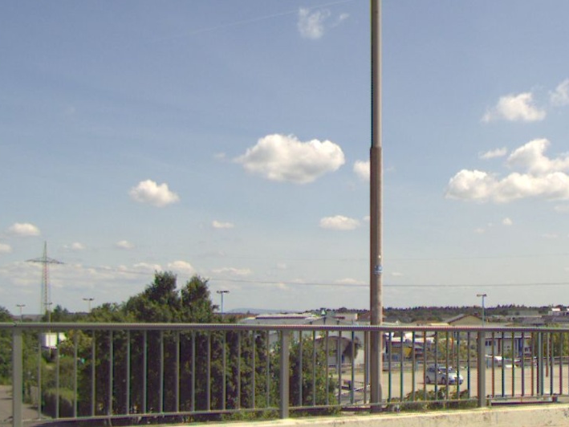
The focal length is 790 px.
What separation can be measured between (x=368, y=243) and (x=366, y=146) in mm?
1035

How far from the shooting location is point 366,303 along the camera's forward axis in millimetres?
8656

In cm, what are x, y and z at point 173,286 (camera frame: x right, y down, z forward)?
(-664, 432, 4846)

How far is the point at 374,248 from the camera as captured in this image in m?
8.68

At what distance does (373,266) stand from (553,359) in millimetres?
2697

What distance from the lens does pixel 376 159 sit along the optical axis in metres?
8.91

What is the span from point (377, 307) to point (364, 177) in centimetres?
139

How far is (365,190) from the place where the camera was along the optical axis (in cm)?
880

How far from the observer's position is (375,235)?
871cm

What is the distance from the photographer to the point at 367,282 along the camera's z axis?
28.6 ft

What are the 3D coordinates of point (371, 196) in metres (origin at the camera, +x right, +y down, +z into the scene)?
(0.97, -0.18, 8.79)

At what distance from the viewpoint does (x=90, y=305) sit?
62553 millimetres

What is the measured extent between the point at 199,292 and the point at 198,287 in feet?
1.49

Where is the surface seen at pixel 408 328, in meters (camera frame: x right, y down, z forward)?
(1.35, 1.20, 8.48)

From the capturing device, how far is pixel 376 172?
8736 millimetres

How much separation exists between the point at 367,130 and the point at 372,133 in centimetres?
9

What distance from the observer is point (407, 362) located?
8427mm

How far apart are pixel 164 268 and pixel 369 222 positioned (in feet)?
136
